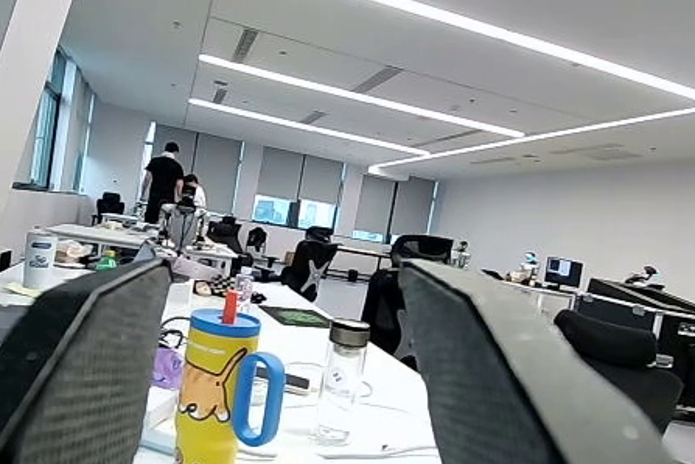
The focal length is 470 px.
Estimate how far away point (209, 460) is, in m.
0.516
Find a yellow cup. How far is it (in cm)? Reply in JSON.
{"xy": [220, 358], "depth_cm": 50.6}
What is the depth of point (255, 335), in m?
0.526
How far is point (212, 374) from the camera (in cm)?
50.8
